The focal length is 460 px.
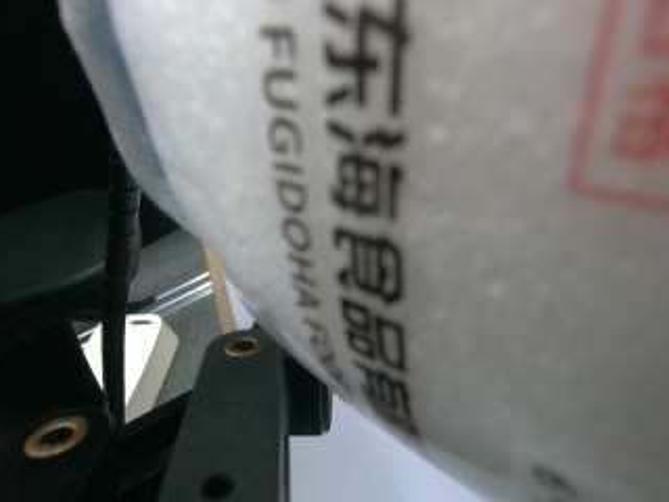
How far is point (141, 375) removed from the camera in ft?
3.519

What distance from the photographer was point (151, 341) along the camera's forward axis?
1.132 m

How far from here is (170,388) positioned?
3.662 feet

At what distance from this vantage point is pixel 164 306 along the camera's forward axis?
1.295m

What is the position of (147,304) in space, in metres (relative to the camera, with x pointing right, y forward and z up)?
(-0.525, 1.323, -0.151)

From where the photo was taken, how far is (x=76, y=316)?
0.251 meters

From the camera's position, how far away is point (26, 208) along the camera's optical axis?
10.88 inches

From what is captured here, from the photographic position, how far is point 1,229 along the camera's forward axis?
26.3cm

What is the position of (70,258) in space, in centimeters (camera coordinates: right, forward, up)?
(-13.0, 23.3, -0.4)

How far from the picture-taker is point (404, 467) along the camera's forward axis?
7.31 inches

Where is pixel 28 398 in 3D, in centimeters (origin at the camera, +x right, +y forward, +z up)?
(-17.0, 26.4, -8.2)

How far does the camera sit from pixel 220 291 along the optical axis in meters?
0.290
